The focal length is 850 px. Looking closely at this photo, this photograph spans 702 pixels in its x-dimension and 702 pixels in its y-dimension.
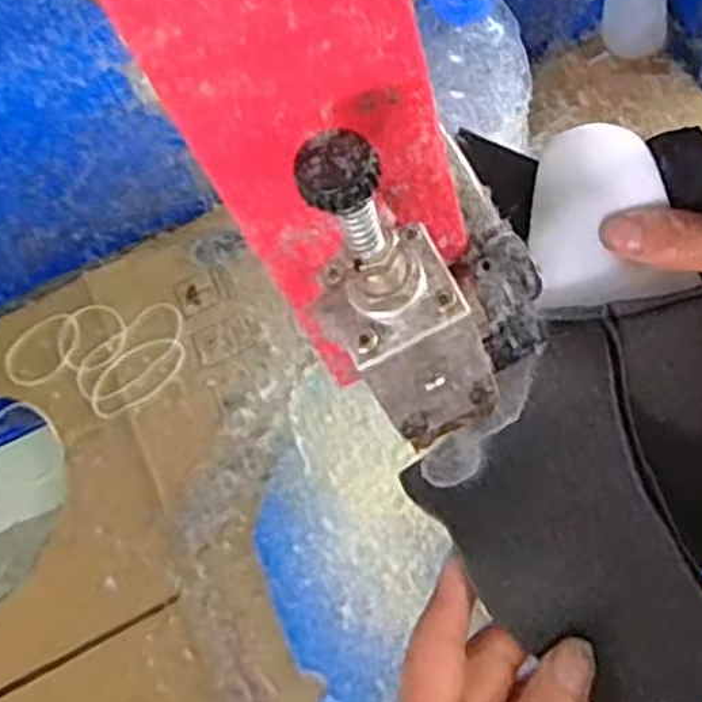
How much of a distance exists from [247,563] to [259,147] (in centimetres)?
38.9

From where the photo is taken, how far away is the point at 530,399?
0.348 meters

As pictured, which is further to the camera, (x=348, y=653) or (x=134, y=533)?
(x=134, y=533)

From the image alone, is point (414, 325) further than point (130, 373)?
No

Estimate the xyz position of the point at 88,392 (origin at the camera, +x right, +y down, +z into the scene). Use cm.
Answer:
(-16.8, 2.1, 61.9)

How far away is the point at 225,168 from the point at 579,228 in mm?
189

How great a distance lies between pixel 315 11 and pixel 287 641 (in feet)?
1.382

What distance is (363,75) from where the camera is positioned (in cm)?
19.3

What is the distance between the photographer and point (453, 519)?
0.346 m

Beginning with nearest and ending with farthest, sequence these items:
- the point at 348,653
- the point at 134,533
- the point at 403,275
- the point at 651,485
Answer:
the point at 403,275
the point at 651,485
the point at 348,653
the point at 134,533

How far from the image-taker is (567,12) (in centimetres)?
62.1

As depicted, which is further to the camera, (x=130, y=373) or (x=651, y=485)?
(x=130, y=373)

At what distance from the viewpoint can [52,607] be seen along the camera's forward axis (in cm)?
57.1

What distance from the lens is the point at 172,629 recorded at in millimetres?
550

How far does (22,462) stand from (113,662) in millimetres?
151

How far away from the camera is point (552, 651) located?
12.94 inches

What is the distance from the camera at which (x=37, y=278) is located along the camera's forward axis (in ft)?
2.194

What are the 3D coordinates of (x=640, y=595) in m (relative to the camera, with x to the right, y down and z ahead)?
(0.108, 0.089, 0.321)

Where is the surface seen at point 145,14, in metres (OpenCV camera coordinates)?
(-0.038, -0.065, 0.162)

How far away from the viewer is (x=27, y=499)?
61.6 cm

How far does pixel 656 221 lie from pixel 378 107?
170mm

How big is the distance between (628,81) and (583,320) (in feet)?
1.212

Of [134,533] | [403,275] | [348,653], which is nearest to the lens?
[403,275]
